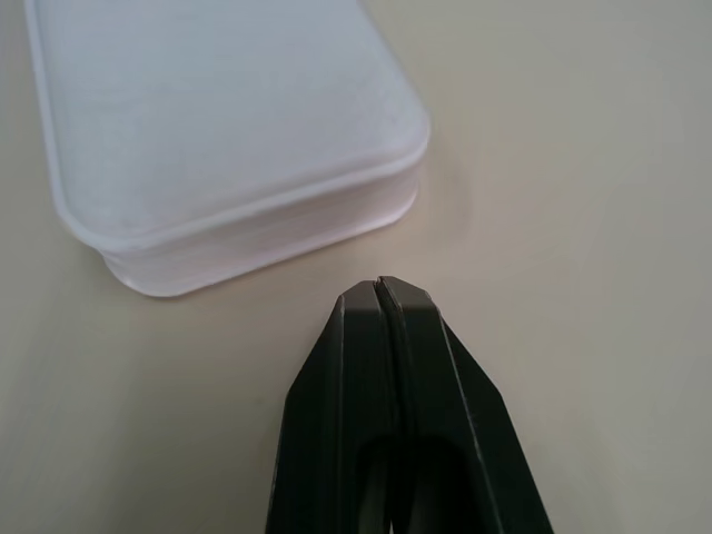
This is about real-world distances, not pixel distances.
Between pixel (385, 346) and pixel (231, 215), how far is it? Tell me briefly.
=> Straight-line distance, pixel (231, 215) to pixel (385, 346): 43 millimetres.
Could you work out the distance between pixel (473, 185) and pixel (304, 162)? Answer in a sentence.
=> Measured in 3D, the distance from pixel (473, 185) to pixel (304, 162) is 55 millimetres.
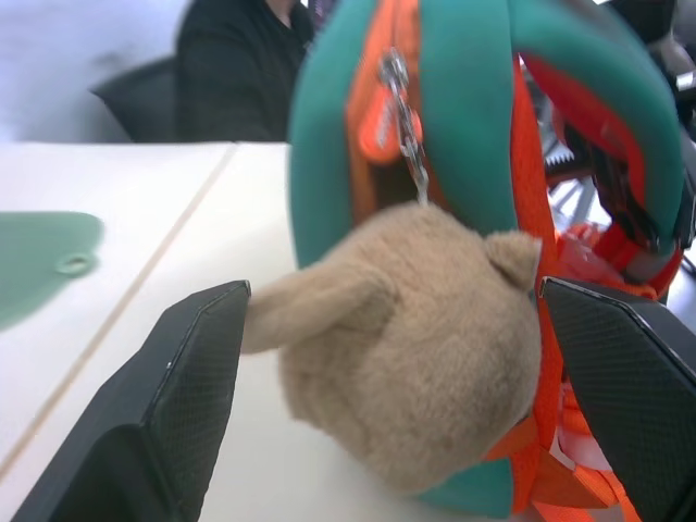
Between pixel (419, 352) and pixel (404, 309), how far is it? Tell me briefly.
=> Straight-line distance, pixel (404, 309) to pixel (419, 352): 11 millimetres.
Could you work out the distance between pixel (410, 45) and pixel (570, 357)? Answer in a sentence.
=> Measured in 3D, the distance from pixel (410, 45) to pixel (570, 357) is 95 millimetres.
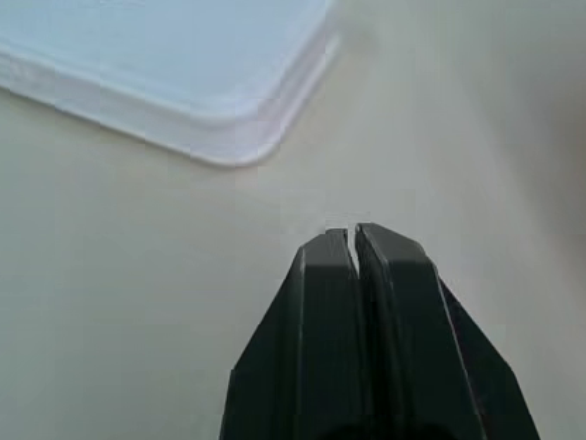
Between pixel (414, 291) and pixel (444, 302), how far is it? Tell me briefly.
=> Straight-line distance, pixel (444, 302) to pixel (414, 291): 4 millimetres.
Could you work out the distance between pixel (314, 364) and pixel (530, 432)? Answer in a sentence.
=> Measured in 3D, the distance from pixel (314, 364) to pixel (530, 432) is 24 millimetres.
